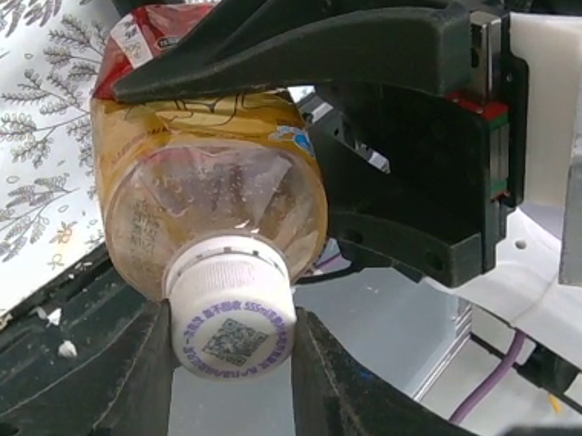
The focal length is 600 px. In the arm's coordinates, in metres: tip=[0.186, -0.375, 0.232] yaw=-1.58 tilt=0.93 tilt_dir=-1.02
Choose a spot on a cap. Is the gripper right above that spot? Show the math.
Cap: at (225, 285)
Spot straight below the gripper: (158, 285)
Gap right in the picture ≈ -0.009 m, ignoring height (the point only appears right of the landing spot because of the viewpoint)
Gap up in the picture ≈ 0.017 m
Picture right, in the arm's axes = (cos(yaw), sin(yaw)) = (cos(-1.58), sin(-1.58)) = (-0.009, -1.000)
Picture up, in the arm's axes = (-sin(yaw), cos(yaw)) = (1.000, -0.009)
Move = gap right × picture right + gap up × picture up = -0.009 × (-0.009, -1.000) + 0.017 × (1.000, -0.009) = (0.017, 0.009) m
New position = tip + move = (0.186, -0.375) + (0.017, 0.009) = (0.203, -0.366) m
Length of the move = √(0.017² + 0.009²) = 0.019 m
Lined up (within 0.02 m)? 0.019 < 0.02, so yes
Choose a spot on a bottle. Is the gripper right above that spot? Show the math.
Bottle: at (212, 196)
Spot straight below the gripper: (158, 285)
Gap right in the picture ≈ 0.014 m
Gap up in the picture ≈ 0.025 m
Picture right, in the arm's axes = (cos(yaw), sin(yaw)) = (cos(-1.58), sin(-1.58)) = (-0.009, -1.000)
Picture up, in the arm's axes = (-sin(yaw), cos(yaw)) = (1.000, -0.009)
Move = gap right × picture right + gap up × picture up = 0.014 × (-0.009, -1.000) + 0.025 × (1.000, -0.009) = (0.025, -0.014) m
New position = tip + move = (0.186, -0.375) + (0.025, -0.014) = (0.211, -0.389) m
Length of the move = √(0.025² + (-0.014)²) = 0.029 m
Lined up (within 0.02 m)? 0.029 ≥ 0.02, so no
